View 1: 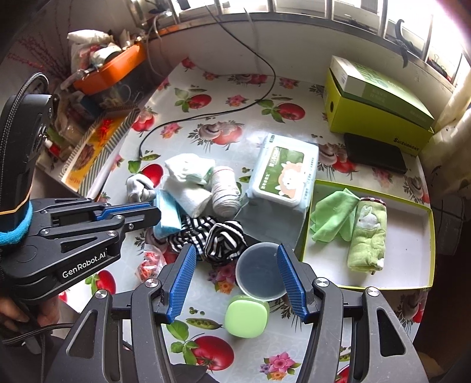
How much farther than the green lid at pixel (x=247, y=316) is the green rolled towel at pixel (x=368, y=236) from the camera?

3.7 cm.

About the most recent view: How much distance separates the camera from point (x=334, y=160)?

30.8 cm.

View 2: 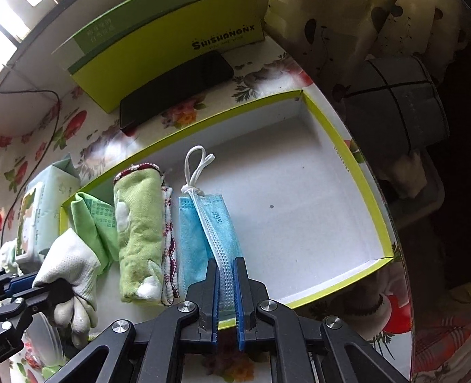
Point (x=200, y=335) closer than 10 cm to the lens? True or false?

True.

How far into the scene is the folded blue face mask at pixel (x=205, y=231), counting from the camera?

12.0 cm.

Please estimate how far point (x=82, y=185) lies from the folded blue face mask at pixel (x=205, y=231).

22.0 cm.

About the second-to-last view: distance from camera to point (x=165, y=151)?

37.8 cm.

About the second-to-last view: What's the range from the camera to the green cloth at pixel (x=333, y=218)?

23.3 cm.

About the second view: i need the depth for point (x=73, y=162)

25.7 cm.

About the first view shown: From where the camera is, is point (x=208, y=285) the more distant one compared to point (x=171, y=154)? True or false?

False.

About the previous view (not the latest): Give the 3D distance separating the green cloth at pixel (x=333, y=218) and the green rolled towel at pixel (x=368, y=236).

6.6 cm.

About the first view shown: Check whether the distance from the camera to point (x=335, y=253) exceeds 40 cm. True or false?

False.

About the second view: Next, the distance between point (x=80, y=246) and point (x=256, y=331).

15.1 cm.

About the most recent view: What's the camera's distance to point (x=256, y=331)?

6.5 cm.

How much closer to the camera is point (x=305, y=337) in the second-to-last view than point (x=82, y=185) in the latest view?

3.6 cm.

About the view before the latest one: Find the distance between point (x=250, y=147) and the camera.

34.4 cm.

